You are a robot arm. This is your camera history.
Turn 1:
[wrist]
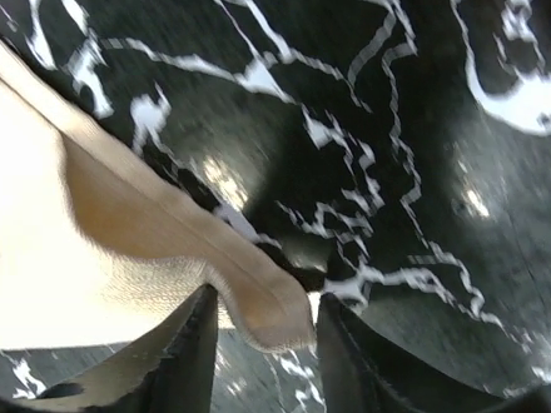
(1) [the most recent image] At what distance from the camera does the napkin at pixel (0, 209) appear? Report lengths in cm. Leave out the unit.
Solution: 15.4
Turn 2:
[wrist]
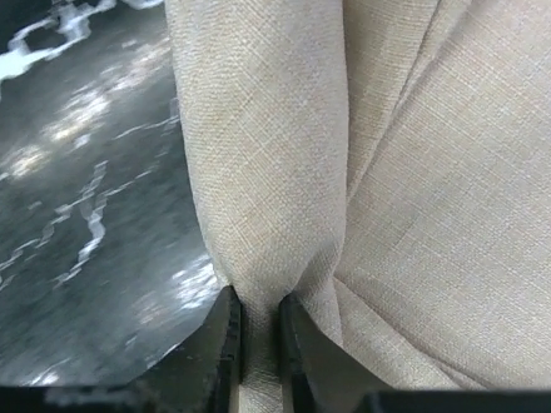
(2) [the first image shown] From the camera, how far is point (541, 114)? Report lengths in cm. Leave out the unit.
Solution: 11.9
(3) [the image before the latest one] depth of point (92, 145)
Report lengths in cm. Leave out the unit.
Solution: 14.3
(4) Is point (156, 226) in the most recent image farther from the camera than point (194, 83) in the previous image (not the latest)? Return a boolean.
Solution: True
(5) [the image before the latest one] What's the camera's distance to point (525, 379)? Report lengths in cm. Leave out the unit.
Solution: 14.7
